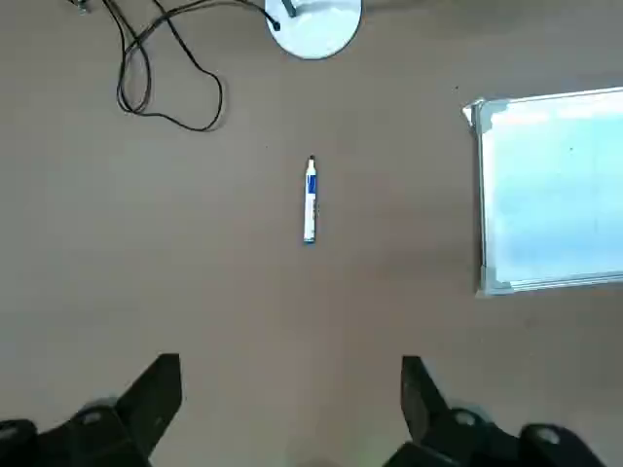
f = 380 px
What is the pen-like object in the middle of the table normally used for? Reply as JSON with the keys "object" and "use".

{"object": "marker", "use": "writing or drawing"}

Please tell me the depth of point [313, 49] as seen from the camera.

55.2 centimetres

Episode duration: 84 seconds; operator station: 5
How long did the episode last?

84 seconds

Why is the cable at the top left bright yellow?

It isn't yellow; the cable is black.

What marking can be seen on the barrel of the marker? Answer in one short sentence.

The white barrel has a blue printed area near one end.

